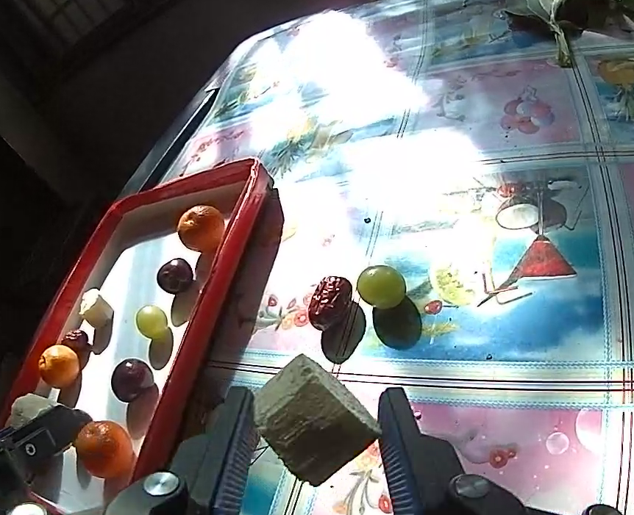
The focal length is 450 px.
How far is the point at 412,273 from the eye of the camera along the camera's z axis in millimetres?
245

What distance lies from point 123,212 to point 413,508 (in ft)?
1.443

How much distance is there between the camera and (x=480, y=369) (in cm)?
19.1

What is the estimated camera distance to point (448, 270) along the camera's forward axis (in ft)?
0.771

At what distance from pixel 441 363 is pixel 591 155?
0.161 meters

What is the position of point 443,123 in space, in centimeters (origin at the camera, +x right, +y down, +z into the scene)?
(9.5, -10.2, 32.0)

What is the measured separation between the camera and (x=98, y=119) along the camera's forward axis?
1.697 metres

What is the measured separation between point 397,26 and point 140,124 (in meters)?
1.486

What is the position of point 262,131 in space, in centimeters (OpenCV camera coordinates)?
(-5.6, -12.9, 45.0)

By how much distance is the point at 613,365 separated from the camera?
0.160m

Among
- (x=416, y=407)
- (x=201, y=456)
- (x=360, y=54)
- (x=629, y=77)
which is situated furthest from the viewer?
(x=360, y=54)

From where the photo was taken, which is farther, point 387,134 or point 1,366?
point 1,366

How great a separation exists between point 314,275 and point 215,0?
133.4 cm

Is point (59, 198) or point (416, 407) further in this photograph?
point (59, 198)

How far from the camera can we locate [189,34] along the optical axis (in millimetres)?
1368

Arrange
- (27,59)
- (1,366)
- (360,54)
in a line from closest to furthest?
1. (360,54)
2. (1,366)
3. (27,59)

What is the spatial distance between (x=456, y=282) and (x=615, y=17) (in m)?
0.341

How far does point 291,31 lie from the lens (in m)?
0.594

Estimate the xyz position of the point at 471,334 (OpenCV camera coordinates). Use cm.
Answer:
(7.4, 3.6, 20.5)

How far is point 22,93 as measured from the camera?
61.86 inches

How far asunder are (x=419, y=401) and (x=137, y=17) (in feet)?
5.497

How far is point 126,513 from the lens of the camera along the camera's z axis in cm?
6.3
